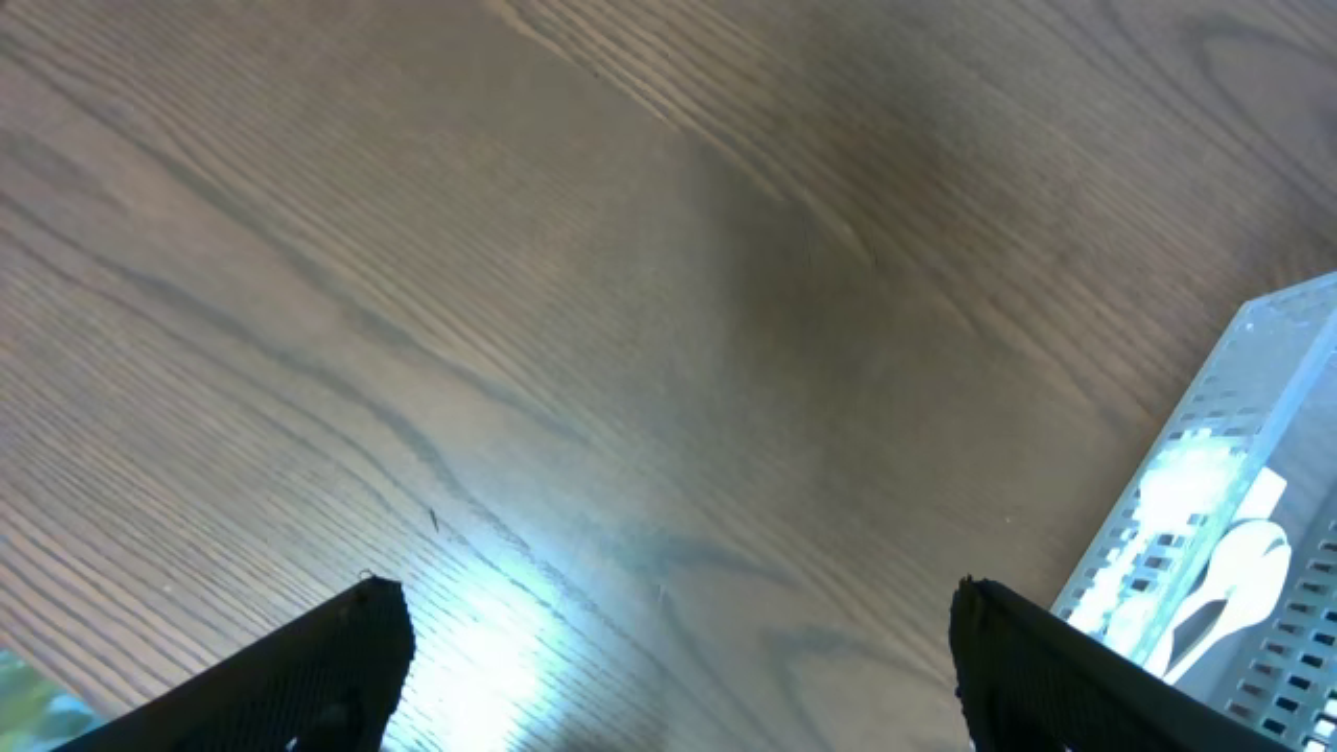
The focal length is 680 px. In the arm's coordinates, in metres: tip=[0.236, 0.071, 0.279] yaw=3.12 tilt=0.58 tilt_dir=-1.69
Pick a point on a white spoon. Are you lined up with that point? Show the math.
White spoon: pixel (1256, 596)
Spot straight below the gripper: (638, 501)
Error right in the image ≈ 0.345 m
Error up in the image ≈ -0.051 m
Image right, in the arm's axes = (cos(yaw), sin(yaw)) = (cos(3.12), sin(3.12)) = (-1.000, 0.022)
Image up, in the arm's axes = (-sin(yaw), cos(yaw)) = (-0.022, -1.000)
Move = error right × image right + error up × image up = 0.345 × (-1.000, 0.022) + (-0.051) × (-0.022, -1.000) = (-0.344, 0.059) m
New position = tip + move = (0.236, 0.071) + (-0.344, 0.059) = (-0.108, 0.130) m
Length of the move = √((-0.344)² + 0.059²) = 0.349 m
Lined up (within 0.02 m)? 0.349 ≥ 0.02, so no
